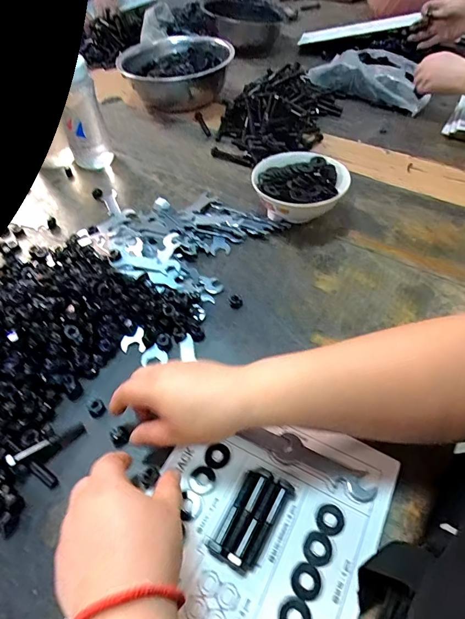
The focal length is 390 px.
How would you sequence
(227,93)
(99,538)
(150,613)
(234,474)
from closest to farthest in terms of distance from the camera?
1. (150,613)
2. (99,538)
3. (234,474)
4. (227,93)

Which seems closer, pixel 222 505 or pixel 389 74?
pixel 222 505

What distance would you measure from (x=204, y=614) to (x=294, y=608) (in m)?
0.07

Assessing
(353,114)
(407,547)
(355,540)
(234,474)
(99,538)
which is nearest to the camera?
(99,538)

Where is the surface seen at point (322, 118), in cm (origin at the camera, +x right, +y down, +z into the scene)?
(18.9, -40.1, 80.7)

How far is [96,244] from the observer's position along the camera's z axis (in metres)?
0.56

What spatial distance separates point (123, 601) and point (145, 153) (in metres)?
0.71

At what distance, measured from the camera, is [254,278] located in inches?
20.64

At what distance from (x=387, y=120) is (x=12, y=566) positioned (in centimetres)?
91.1

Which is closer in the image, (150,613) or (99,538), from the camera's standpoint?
(150,613)

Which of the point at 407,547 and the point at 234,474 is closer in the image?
the point at 407,547

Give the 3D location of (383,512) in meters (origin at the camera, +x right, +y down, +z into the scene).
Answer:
(0.130, 0.175, 0.331)

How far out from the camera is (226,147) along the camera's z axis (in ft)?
2.42

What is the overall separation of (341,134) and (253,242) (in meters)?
0.39

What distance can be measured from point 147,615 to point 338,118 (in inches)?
34.81

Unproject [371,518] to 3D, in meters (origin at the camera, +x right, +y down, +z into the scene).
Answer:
(0.118, 0.179, 0.329)

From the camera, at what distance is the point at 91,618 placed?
0.21 metres

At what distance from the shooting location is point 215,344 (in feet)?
1.51

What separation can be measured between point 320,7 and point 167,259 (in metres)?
1.59

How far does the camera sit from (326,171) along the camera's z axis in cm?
58.2

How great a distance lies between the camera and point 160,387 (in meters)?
0.32

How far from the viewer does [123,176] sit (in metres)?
0.69

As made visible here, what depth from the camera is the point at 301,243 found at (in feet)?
1.86
